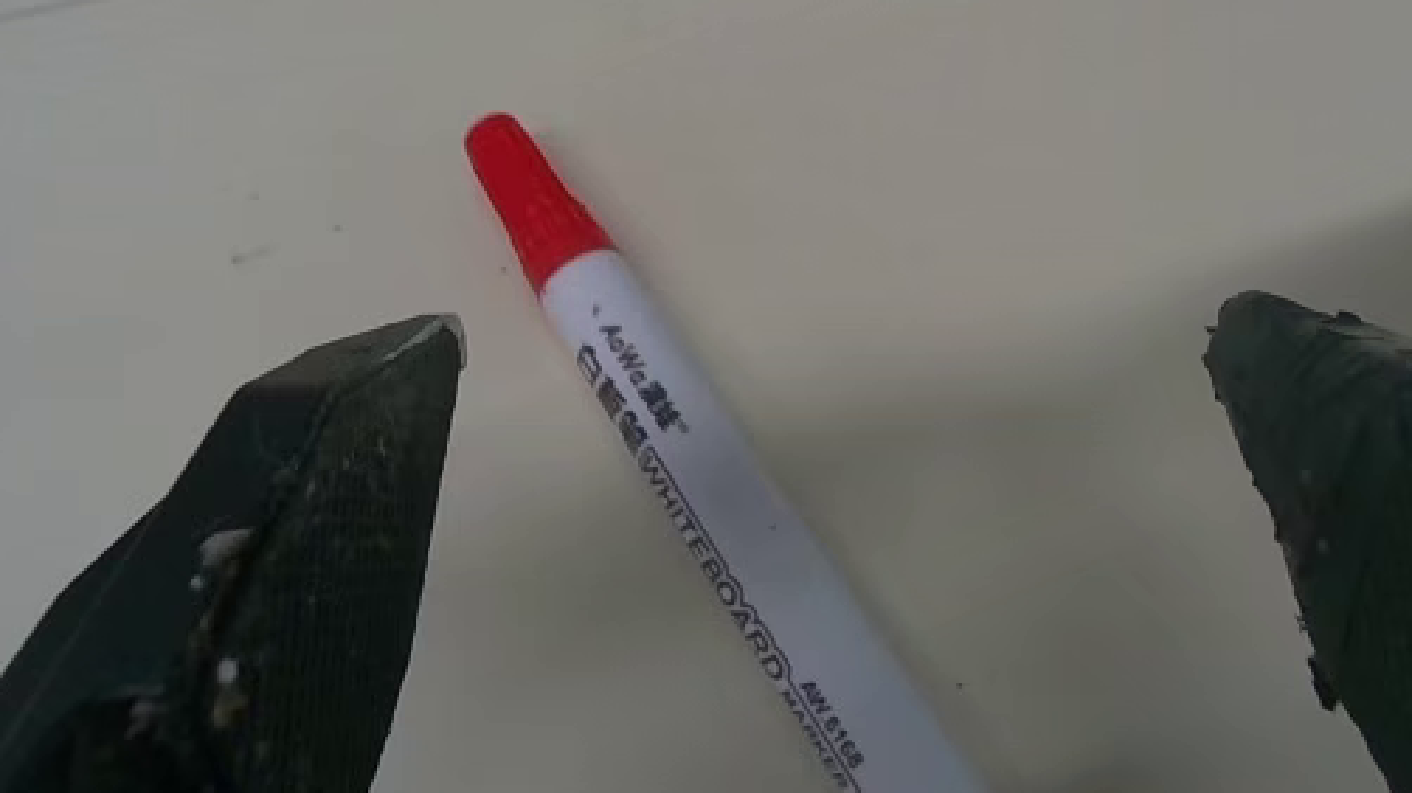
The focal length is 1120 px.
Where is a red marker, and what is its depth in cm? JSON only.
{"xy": [724, 552], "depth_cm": 13.7}
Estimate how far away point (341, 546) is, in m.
0.075
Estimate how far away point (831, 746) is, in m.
0.126
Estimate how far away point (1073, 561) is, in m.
0.141
